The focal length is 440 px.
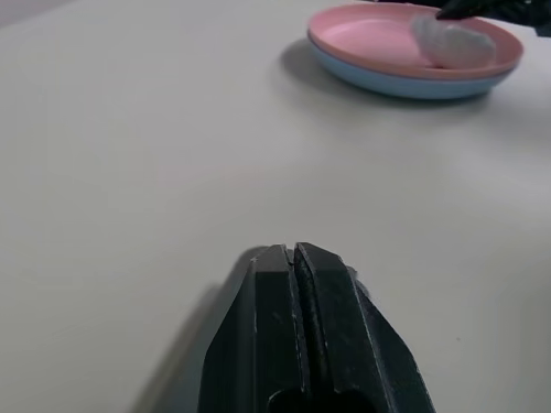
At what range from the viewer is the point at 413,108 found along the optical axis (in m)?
0.351

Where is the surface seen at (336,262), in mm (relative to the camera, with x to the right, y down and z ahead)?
(11, 10, 78)

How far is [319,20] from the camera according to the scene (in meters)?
0.438

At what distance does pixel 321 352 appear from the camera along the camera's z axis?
0.061 meters

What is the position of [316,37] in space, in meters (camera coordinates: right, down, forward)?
(0.035, -0.145, 0.380)

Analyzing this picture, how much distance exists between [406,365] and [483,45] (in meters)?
0.416

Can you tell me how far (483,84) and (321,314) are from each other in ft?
1.172

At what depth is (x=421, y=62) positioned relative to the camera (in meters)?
0.420

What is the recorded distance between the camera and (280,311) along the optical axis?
68 mm

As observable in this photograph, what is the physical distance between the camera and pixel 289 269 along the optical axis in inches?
3.11

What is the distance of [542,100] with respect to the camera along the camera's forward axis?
0.375m

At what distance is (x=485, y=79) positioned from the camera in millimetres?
360

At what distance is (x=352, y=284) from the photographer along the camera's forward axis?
7.2 centimetres

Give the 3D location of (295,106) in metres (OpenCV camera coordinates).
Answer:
(0.016, -0.078, 0.345)
